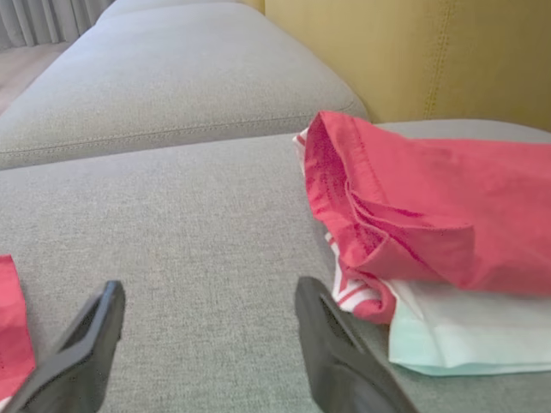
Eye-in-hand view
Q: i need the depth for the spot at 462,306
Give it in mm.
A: 184 mm.
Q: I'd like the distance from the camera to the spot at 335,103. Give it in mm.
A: 602 mm.
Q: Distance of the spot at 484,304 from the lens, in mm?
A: 188 mm.
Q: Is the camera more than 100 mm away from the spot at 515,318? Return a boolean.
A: True
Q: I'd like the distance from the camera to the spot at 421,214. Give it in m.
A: 0.187 m.
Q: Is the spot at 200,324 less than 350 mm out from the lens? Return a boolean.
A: True
